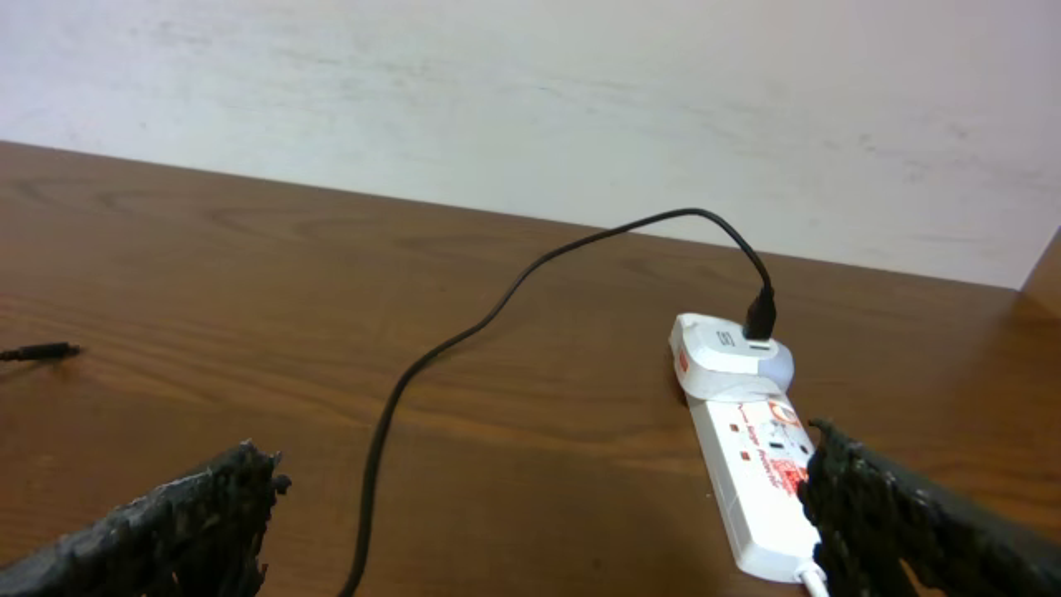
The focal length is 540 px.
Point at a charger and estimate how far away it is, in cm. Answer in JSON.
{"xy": [735, 370], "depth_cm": 33.2}
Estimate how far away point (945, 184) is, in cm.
57.9
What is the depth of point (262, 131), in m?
0.59
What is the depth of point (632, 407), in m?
0.36
